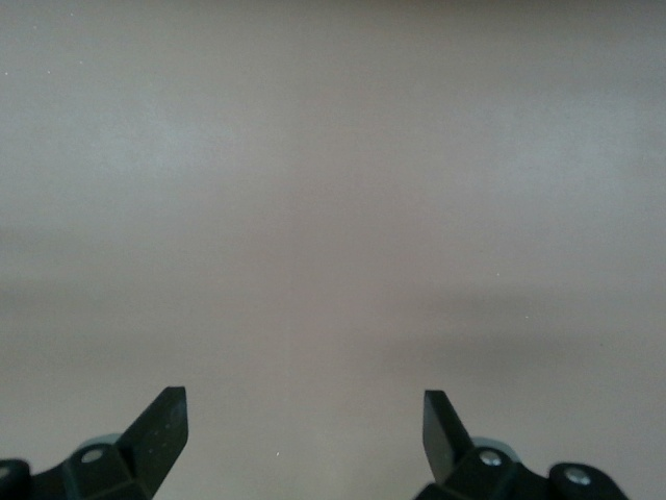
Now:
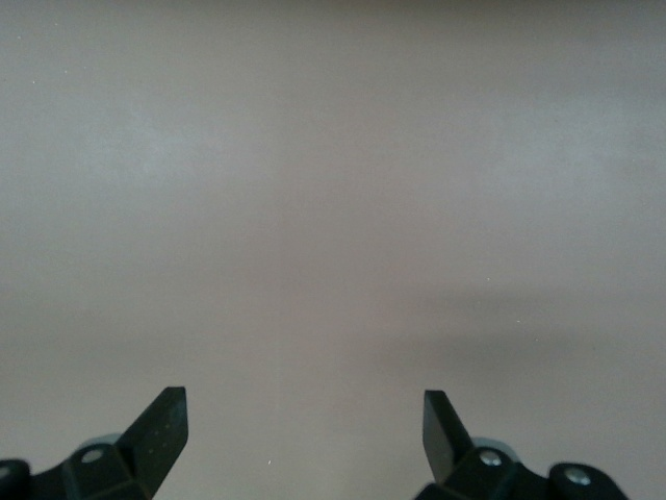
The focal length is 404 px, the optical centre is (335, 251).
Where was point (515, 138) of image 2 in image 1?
[527, 134]
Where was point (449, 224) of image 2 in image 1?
[459, 219]
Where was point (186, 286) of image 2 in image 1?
[198, 278]
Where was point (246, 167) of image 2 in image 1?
[259, 159]
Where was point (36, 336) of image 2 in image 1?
[48, 326]
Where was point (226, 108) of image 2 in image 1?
[240, 101]
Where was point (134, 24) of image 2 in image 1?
[150, 15]
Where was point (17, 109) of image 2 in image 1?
[32, 99]
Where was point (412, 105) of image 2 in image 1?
[425, 100]
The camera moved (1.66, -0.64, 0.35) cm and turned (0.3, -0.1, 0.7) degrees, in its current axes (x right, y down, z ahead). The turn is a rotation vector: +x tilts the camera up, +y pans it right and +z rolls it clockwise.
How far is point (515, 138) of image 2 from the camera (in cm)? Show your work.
In image 1: (527, 134)
Lens distortion: small
With the camera's turn undone = (527, 134) rotated by (-0.3, 0.1, -0.7) degrees = (526, 134)
Shift in x = 526 - 515 = 11 px
Pixels from centre = 526 - 335 = 191 px
Depth = (focal length * move right - pixels from centre * move ahead) / shift = (404 * 1.66 - 191 * 0.35) / 11 = (670.64 - 66.85) / 11 = 603.79 / 11 = 54.9 cm
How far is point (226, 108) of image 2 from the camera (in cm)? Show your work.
In image 1: (240, 101)
Lens distortion: small
With the camera's turn undone = (240, 101) rotated by (-0.3, 0.1, -0.7) degrees = (239, 105)
Shift in x = 239 - 226 = 13 px
Pixels from centre = 239 - 335 = -96 px
Depth = (focal length * move right - pixels from centre * move ahead) / shift = (404 * 1.66 - (-96) * 0.35) / 13 = (670.64 - (-33.6)) / 13 = 704.24 / 13 = 54.2 cm
